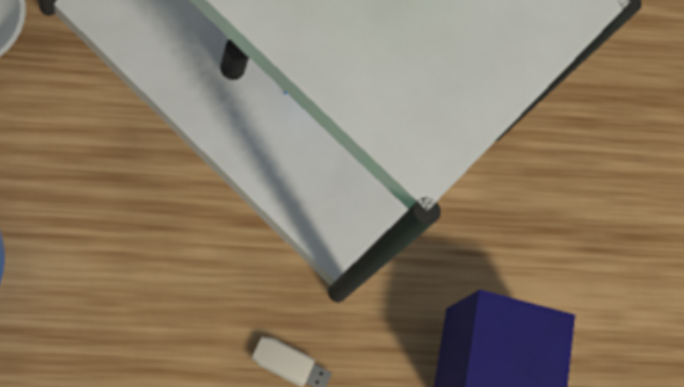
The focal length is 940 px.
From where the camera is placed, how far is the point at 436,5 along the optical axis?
1.427 feet

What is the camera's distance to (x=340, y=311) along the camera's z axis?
55.6cm

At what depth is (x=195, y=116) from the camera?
1.834ft

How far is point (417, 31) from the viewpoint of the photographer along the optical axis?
1.406 feet

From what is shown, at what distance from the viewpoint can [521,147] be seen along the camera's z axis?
617 mm

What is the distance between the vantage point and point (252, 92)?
22.54 inches

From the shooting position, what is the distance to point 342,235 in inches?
21.94
